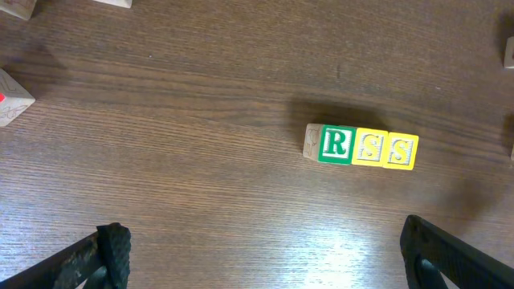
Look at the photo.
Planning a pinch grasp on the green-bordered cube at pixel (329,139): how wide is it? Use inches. 1.5 inches, roughly.
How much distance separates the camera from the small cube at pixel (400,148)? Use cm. That's 22.0 centimetres.
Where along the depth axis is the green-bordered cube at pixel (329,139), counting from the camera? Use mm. Roughly 205 millimetres.
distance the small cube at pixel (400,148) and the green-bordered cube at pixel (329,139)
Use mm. Looks like 67 millimetres.
